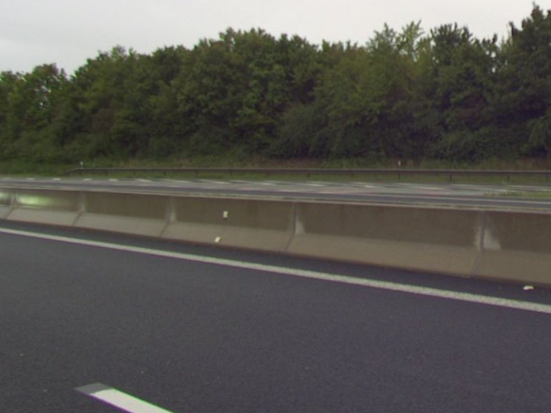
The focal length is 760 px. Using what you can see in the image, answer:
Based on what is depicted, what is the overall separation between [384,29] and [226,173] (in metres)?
16.7

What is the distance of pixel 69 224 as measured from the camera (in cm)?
1723

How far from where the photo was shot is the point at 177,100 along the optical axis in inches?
2836

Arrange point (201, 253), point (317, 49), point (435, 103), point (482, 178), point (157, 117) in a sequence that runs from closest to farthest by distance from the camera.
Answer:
point (201, 253)
point (482, 178)
point (435, 103)
point (317, 49)
point (157, 117)

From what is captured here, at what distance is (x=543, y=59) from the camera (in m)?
47.5

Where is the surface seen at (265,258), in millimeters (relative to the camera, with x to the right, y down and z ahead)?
(-102, 739, 11452)

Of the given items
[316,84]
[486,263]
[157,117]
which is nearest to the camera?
[486,263]

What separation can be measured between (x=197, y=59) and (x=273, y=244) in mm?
62494

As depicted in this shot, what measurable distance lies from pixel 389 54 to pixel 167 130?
79.7 feet

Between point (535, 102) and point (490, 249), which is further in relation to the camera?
point (535, 102)

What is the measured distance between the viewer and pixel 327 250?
10.8 m

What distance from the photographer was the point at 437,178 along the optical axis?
48310 mm

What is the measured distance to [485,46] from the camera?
176ft

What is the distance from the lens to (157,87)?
7637 centimetres

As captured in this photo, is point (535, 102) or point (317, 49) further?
point (317, 49)

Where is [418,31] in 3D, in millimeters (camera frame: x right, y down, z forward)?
(11512, -13830, 60189)

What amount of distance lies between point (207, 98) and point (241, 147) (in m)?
5.35

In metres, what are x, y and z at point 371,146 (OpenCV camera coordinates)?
(7.27, -4.45, 57.67)

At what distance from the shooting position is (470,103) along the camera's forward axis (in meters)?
52.1

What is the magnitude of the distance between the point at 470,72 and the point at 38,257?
4467cm

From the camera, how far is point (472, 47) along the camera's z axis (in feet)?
189

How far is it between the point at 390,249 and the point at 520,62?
1673 inches

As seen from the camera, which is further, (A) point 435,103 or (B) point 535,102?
(A) point 435,103
